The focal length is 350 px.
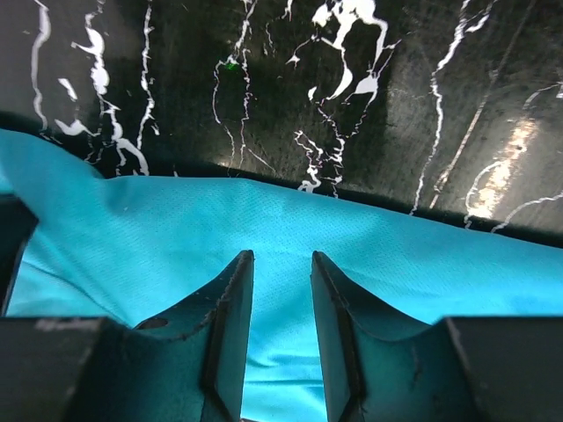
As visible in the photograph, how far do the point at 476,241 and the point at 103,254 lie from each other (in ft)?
0.634

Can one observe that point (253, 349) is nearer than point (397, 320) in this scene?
No

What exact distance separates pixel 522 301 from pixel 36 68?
26.9 cm

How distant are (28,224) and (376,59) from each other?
188mm

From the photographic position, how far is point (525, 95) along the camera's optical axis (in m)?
0.141

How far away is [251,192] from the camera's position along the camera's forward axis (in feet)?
0.571

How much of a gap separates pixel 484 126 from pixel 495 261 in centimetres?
6.5

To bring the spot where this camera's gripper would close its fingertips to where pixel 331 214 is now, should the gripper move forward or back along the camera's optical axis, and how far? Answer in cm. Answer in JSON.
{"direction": "forward", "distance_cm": 2.5}

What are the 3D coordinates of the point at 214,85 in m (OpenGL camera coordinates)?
(-0.033, 0.060, -0.160)

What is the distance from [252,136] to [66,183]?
0.098 meters

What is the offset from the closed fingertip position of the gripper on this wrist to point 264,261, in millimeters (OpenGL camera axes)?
(-9, -6, -38)

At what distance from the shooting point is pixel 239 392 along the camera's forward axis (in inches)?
4.17

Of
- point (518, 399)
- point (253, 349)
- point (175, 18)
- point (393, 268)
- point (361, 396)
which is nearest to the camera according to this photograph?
point (518, 399)

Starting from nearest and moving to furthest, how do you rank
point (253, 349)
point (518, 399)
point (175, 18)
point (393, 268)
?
point (518, 399)
point (175, 18)
point (393, 268)
point (253, 349)

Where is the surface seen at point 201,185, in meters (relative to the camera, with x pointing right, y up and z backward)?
(-0.042, 0.015, -0.173)

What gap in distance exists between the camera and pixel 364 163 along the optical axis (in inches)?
6.53

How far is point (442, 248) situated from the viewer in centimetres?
16.9

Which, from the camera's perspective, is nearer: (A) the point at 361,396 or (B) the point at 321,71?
(A) the point at 361,396

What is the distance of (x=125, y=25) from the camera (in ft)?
0.502

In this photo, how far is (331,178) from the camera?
0.566 feet

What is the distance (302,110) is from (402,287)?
4.03 inches

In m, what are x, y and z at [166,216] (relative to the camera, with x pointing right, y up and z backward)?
(-0.060, -0.001, -0.174)

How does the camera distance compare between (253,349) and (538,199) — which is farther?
(253,349)

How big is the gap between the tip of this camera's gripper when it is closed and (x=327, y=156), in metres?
0.056

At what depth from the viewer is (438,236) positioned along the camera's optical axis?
0.170 metres

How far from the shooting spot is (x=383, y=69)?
0.146 metres

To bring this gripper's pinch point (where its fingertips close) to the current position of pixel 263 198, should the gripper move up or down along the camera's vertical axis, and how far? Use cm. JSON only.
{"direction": "up", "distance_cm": 2.8}
